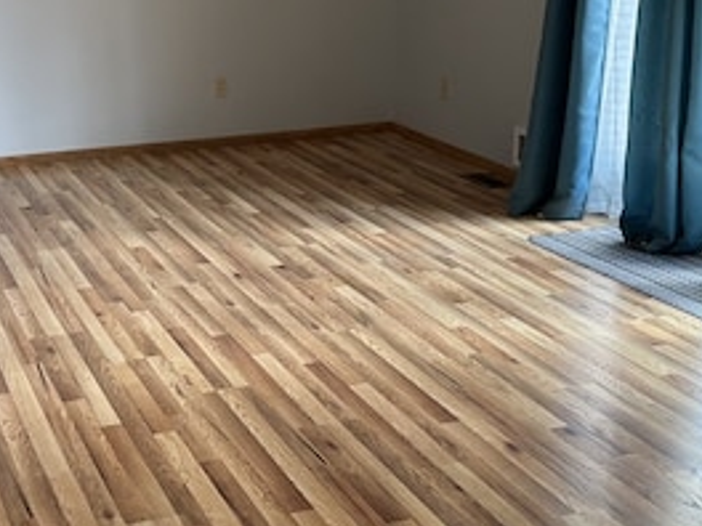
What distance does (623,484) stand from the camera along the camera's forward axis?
2.91 meters

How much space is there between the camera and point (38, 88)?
574 centimetres

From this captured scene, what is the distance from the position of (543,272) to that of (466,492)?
171 cm

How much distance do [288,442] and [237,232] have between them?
6.16 ft

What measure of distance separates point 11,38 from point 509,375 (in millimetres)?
3375

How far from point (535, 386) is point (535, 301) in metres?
0.72

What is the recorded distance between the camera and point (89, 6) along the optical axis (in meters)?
5.74

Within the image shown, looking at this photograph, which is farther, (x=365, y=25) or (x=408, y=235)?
(x=365, y=25)

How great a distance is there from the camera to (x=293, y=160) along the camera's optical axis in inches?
237

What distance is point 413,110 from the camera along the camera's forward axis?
654cm

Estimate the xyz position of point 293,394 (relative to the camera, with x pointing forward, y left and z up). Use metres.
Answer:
(3.31, 0.17, -0.37)

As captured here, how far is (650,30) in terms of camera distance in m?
4.50

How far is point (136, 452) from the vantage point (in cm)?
294

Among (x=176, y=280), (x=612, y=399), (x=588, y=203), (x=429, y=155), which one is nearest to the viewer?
(x=612, y=399)

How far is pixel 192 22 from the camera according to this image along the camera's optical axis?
19.8 ft

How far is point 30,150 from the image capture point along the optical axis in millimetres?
5828

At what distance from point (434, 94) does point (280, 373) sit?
3188mm

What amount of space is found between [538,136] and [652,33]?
747 mm

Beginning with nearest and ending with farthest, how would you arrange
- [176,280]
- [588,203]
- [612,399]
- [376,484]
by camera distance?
[376,484] < [612,399] < [176,280] < [588,203]

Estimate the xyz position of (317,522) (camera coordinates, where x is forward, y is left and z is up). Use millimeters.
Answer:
(2679, 84, -585)

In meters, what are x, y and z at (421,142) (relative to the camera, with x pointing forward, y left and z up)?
(6.42, -0.38, 0.68)

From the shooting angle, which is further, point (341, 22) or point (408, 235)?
point (341, 22)
